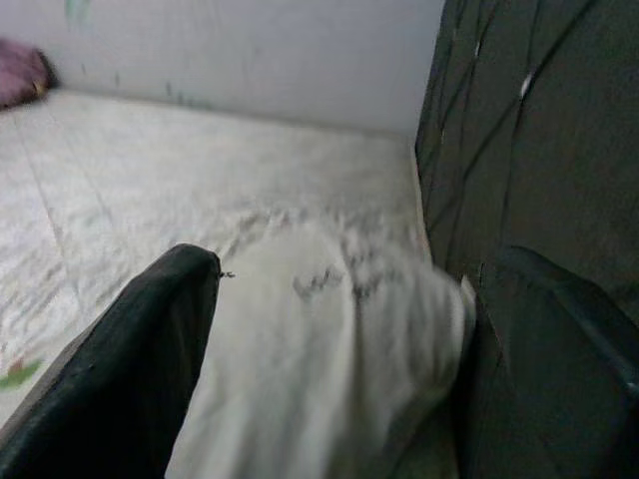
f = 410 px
Looking through the camera, the spot at pixel (623, 204) is about 10 inches away.
The camera is separated from the spot at pixel (147, 455) by 3 inches.
The estimated depth of the spot at pixel (238, 265) from the camera is 18 inches.
The spot at pixel (217, 229) sits 31 inches from the camera.
